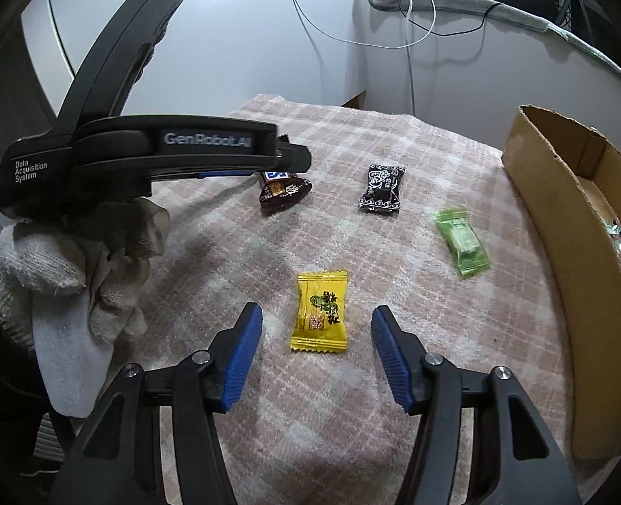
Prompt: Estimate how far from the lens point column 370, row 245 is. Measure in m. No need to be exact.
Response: 0.15

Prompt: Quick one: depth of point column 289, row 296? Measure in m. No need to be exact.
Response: 0.14

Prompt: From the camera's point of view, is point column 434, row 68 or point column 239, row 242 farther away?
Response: point column 434, row 68

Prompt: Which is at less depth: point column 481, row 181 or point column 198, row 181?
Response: point column 481, row 181

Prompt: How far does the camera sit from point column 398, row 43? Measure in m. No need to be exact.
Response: 0.42

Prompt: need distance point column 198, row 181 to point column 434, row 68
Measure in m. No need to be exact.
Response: 0.58

